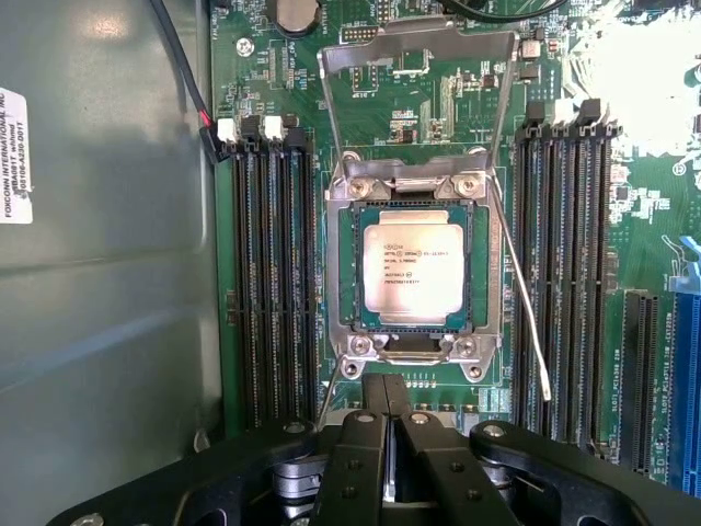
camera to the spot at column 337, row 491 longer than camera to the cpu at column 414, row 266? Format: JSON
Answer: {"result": false}
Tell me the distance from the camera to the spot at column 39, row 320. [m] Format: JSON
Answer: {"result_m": 0.107}
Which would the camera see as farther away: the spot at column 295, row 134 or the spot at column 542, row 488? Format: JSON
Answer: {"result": "spot at column 295, row 134"}
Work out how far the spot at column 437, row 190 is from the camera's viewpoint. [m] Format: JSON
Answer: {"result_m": 0.186}
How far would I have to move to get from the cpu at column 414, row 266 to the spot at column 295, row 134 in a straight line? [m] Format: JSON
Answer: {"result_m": 0.075}
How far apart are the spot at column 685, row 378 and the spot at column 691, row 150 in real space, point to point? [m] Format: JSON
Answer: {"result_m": 0.095}
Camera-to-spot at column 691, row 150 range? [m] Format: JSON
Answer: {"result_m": 0.177}
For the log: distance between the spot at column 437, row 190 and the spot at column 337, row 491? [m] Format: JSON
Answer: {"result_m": 0.137}
